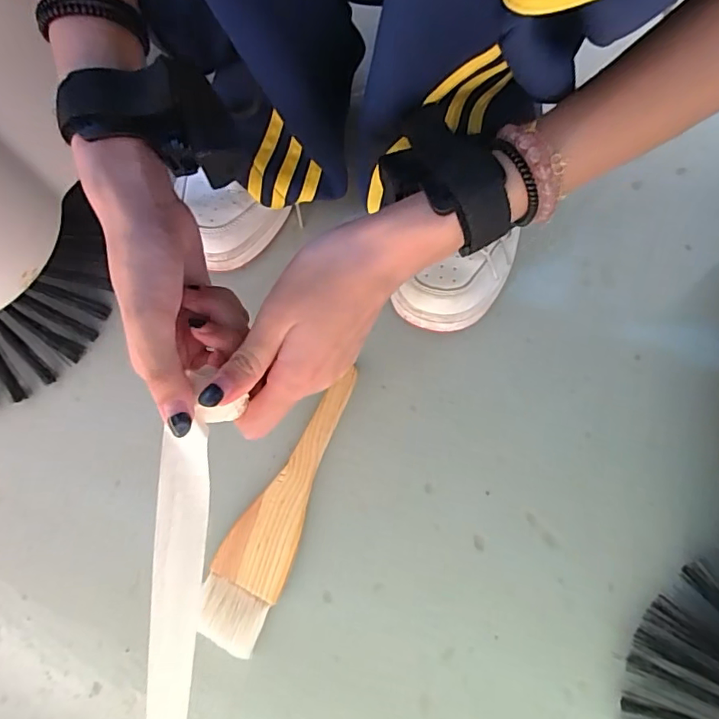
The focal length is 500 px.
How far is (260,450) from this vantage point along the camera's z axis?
0.365 m

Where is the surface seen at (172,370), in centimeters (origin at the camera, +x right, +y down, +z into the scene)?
(-8.8, 0.5, 23.4)

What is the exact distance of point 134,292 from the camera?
0.769 feet

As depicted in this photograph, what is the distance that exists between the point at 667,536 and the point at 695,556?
0.061 feet

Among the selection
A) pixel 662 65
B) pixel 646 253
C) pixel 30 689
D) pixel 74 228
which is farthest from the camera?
pixel 646 253

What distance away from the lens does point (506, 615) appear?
12.97 inches

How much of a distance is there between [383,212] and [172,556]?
0.642 feet

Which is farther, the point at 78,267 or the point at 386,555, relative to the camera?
the point at 78,267

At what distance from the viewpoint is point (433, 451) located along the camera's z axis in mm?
365

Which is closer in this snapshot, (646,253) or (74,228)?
(74,228)

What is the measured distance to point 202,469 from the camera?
0.802 feet

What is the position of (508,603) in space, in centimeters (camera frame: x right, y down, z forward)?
(9.7, 15.9, 33.2)

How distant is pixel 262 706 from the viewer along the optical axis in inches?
12.47

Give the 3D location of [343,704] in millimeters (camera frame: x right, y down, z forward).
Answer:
(-10, 216, 316)

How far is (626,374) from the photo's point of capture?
1.259 feet

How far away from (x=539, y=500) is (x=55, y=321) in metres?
0.381

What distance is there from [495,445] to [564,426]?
53mm

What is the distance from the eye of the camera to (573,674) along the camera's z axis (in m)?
0.319

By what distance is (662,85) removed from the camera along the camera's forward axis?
21.2cm

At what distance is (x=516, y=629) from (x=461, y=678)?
4.7 cm

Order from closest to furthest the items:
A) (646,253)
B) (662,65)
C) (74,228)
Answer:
1. (662,65)
2. (74,228)
3. (646,253)

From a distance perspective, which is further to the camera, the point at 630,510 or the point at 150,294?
the point at 630,510

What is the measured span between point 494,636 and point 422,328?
214mm
